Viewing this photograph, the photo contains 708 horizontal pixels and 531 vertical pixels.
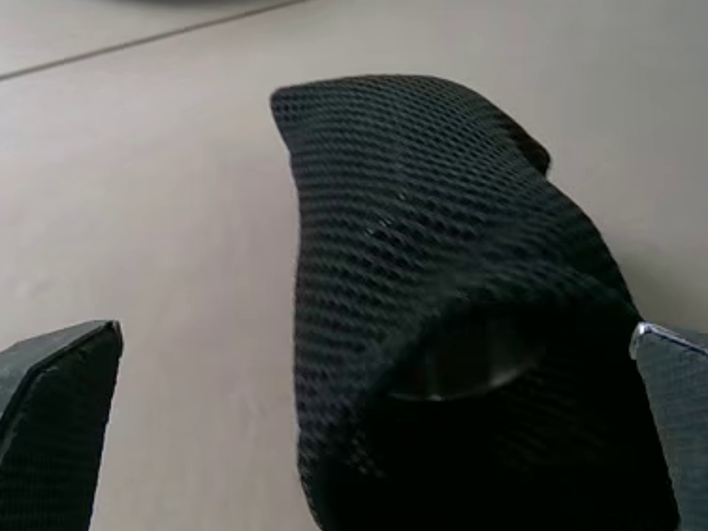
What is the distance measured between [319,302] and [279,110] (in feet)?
0.265

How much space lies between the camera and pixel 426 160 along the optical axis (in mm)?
179

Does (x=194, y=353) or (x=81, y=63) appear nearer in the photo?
(x=194, y=353)

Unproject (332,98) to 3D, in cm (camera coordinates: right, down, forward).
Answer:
(-0.6, -4.6, 21.1)

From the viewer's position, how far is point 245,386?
0.170m

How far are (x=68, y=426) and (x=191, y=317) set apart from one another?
10.2cm

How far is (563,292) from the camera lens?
142mm

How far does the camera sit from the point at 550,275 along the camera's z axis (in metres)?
0.145

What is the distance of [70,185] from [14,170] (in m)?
0.016

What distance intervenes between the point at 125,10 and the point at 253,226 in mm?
127

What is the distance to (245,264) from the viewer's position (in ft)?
0.659

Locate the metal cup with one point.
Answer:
(466, 356)

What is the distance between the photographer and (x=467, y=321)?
0.141 metres

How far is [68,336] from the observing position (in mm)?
89

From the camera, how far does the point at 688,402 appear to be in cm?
9.1

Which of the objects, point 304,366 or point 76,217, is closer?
point 304,366

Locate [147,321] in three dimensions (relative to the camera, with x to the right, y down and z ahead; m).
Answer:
(-0.049, 0.013, 0.175)
